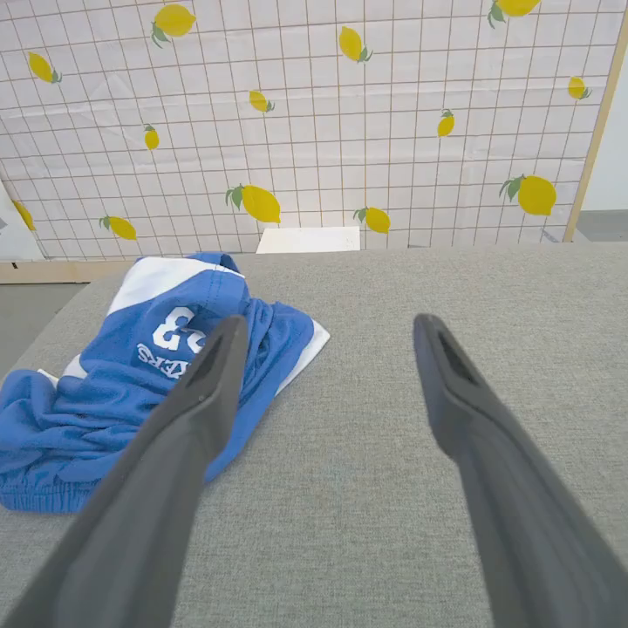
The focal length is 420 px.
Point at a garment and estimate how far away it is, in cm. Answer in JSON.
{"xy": [48, 439], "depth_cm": 21.1}
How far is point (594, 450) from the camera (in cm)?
23.0
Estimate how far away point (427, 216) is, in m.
0.92
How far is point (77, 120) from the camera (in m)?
0.84
